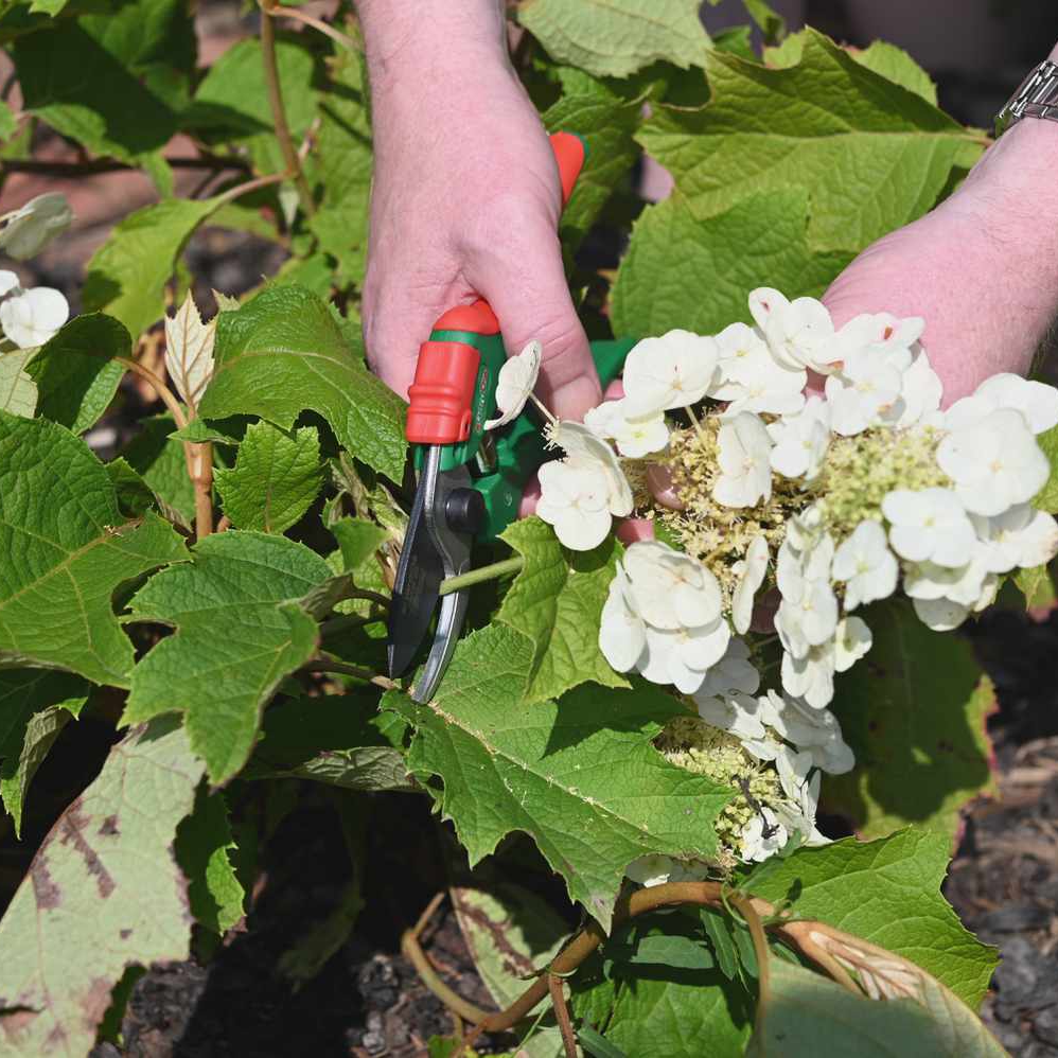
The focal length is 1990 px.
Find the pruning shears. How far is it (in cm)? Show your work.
Location: (468, 466)
Endpoints: (415, 695), (558, 133)
Apparent span = sqrt((558 - 415)**2 + (695 - 133)**2) = 580 px
True span ~ 18.3 cm
Depth = focal length * true span / apparent span = 1990 * 18.3 / 580 = 62.8 cm
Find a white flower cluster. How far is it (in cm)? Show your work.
Location: (796, 517)
Endpoints: (605, 656), (1006, 374)
Apparent span = sqrt((1006 - 605)**2 + (656 - 374)**2) = 490 px
True span ~ 14.5 cm
Depth = focal length * true span / apparent span = 1990 * 14.5 / 490 = 58.9 cm
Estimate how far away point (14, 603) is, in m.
0.611
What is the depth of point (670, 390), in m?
0.601
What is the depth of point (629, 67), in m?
0.793
